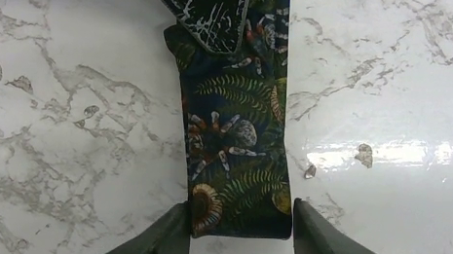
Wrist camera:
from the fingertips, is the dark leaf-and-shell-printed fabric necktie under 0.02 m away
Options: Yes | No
No
